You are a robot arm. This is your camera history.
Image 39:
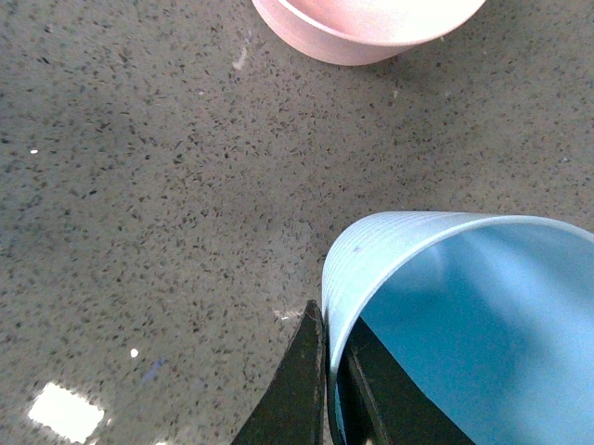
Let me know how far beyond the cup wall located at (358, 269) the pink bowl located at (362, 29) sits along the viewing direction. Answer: 0.088m
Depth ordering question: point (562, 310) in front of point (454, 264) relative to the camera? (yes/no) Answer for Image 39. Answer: yes
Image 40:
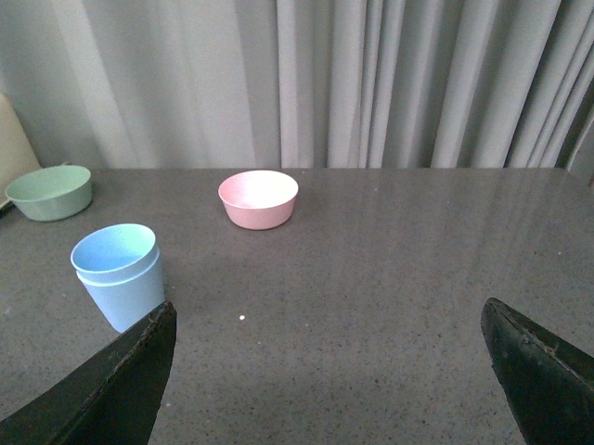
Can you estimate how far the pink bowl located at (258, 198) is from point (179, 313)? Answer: 0.255m
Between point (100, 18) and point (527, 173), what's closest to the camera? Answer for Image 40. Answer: point (100, 18)
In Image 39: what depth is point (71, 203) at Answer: 0.155m
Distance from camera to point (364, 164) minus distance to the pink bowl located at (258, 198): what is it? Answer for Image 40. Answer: 0.113m
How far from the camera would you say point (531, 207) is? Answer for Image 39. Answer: 0.200m
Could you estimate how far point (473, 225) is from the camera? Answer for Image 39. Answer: 0.072m
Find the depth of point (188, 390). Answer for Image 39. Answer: 0.162m
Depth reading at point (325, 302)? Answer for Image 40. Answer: 0.419m
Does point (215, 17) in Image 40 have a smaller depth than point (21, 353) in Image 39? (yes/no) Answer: no
